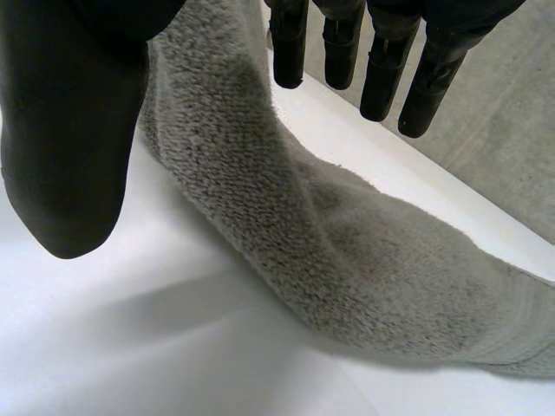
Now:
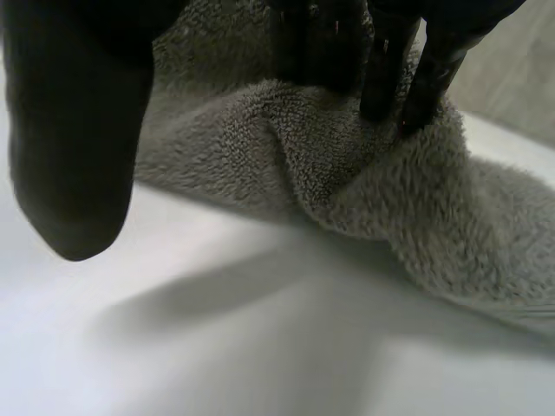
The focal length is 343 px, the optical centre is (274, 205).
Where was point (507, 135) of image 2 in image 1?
[464, 185]
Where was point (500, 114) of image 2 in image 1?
[461, 167]
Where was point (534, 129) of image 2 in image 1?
[485, 184]
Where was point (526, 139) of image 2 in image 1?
[478, 192]
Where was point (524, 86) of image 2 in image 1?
[483, 147]
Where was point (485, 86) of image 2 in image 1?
[452, 140]
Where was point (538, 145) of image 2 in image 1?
[487, 198]
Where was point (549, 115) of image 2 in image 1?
[498, 175]
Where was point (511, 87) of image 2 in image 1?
[473, 145]
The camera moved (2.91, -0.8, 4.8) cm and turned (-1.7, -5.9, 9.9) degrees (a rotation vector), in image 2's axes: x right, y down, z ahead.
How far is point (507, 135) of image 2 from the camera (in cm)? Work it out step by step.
Match in image 1: (464, 185)
Lens distortion: small
Corrected for the turn = (464, 185) rotated by (1.7, 5.9, -9.9) degrees = (506, 135)
Disparity in x = 506 - 507 = -1 px, too small to triangulate
Depth ~ 51.0 cm
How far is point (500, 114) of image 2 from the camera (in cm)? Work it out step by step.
Match in image 1: (461, 167)
Lens distortion: small
Corrected for the turn = (461, 167) rotated by (1.7, 5.9, -9.9) degrees = (500, 117)
Disparity in y = 117 - 114 = 3 px, too small to triangulate
Depth ~ 52.7 cm
